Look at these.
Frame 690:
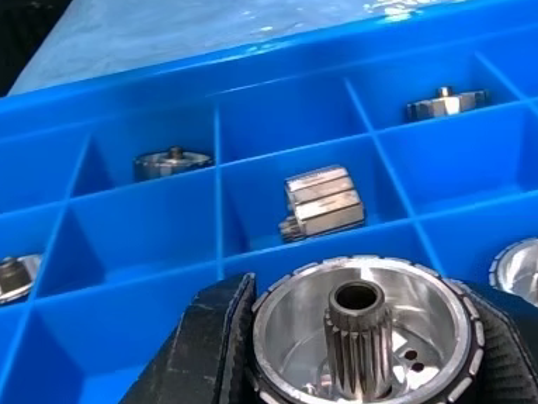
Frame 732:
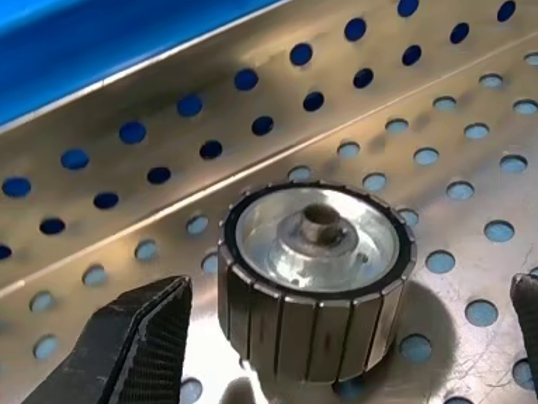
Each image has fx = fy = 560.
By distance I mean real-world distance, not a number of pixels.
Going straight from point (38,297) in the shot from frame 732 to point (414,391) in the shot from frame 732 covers 10.0 centimetres.
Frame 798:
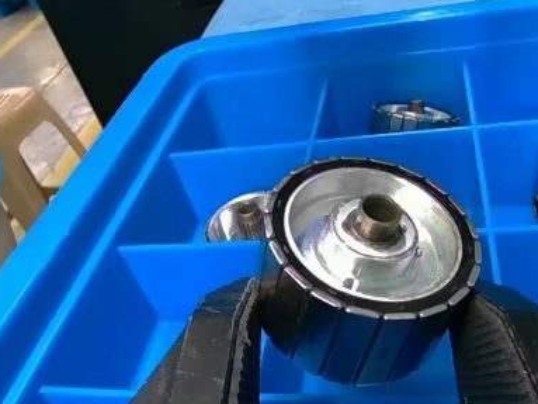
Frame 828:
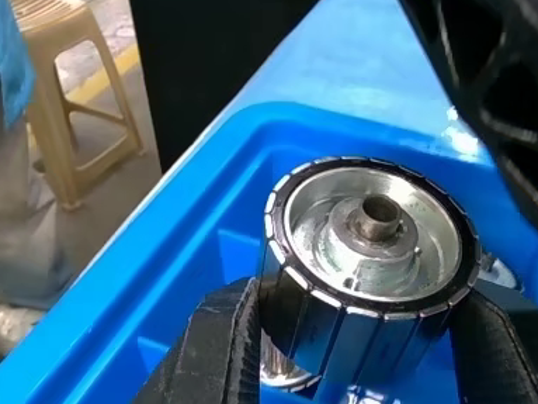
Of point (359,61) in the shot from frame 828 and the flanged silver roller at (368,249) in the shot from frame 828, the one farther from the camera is point (359,61) in the shot from frame 828.
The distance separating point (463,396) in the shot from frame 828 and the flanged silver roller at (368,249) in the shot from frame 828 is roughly 2.8 centimetres.
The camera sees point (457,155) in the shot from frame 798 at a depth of 17.2 centimetres.
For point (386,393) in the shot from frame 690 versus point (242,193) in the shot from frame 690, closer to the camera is point (386,393) in the shot from frame 690.
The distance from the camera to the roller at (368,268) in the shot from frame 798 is 8.5 centimetres.
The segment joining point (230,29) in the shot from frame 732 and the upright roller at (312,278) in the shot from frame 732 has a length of 6.8 centimetres.
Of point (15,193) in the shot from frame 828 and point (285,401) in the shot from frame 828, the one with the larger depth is point (15,193) in the shot from frame 828.
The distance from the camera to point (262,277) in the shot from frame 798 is 9.3 centimetres.
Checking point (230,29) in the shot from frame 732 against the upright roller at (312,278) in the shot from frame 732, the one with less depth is the upright roller at (312,278) in the shot from frame 732.
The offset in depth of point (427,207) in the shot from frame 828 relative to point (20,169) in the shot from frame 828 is -73.2 centimetres.
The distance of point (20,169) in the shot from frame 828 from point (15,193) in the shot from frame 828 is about 3.9 centimetres.
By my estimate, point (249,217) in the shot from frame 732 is 12.2 centimetres from the camera.
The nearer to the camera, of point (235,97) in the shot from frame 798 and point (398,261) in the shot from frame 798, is point (398,261) in the shot from frame 798.
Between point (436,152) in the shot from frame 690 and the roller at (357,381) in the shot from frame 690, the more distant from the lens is point (436,152) in the shot from frame 690.
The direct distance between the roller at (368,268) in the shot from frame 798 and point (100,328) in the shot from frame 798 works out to 8.8 centimetres.
